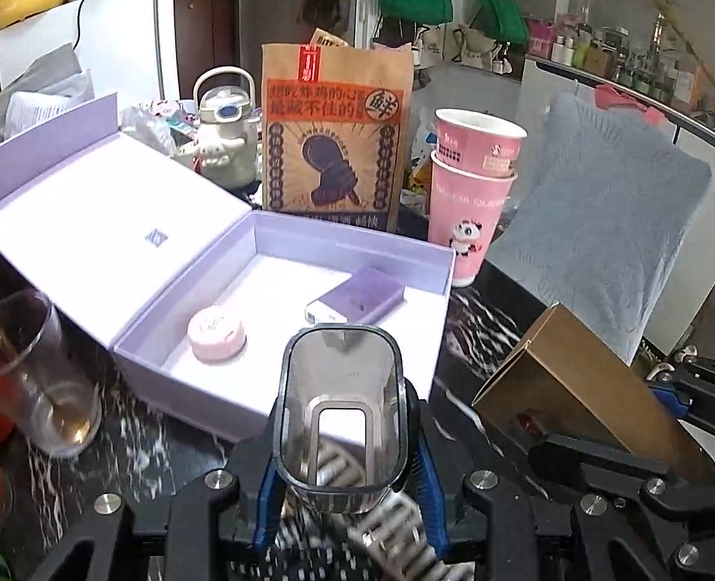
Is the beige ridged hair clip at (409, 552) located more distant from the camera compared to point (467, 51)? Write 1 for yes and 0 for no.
0
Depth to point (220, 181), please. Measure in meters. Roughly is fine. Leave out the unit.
0.54
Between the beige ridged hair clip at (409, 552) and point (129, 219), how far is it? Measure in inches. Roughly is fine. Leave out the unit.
14
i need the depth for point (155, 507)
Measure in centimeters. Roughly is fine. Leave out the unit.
7
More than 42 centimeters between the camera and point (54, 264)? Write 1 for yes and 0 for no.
0
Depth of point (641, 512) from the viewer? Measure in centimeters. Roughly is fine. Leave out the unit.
7
